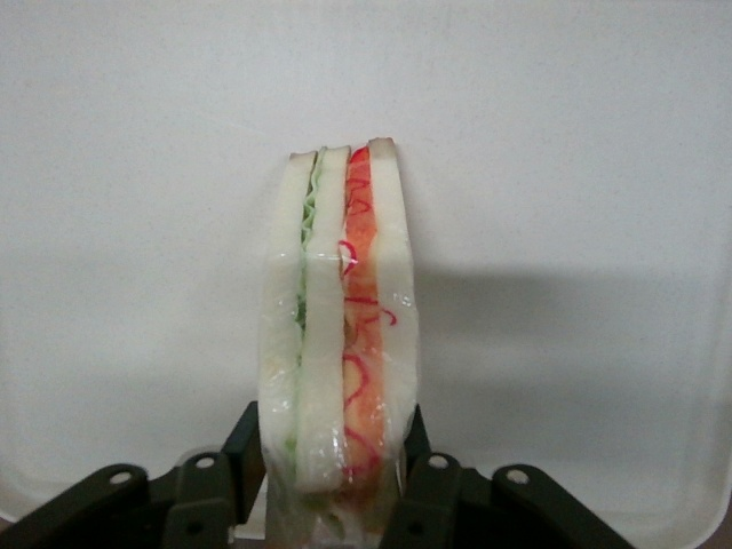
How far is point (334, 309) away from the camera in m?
0.141

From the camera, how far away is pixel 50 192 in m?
0.205

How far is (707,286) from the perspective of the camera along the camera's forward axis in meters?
0.203

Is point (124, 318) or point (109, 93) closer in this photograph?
point (109, 93)

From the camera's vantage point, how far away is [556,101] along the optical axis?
0.190 metres

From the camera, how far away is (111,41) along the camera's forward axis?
7.53 inches

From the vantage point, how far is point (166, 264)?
0.689 ft

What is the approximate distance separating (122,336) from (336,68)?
6.42 inches

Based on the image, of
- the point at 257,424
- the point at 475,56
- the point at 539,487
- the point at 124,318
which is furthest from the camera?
the point at 124,318

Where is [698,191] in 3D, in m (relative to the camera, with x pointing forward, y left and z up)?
(0.195, -0.146, 0.039)

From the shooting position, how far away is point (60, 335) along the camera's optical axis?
0.219m

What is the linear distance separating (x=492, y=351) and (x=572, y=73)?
0.128 meters

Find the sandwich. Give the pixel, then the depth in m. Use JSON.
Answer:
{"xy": [340, 321], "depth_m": 0.140}

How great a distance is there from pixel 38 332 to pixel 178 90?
138 millimetres

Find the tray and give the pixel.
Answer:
(572, 172)

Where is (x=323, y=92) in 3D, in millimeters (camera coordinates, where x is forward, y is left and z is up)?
(193, 20, 82)

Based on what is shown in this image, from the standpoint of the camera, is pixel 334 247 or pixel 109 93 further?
pixel 109 93

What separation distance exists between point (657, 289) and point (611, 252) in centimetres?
2.9

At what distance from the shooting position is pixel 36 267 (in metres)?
0.213
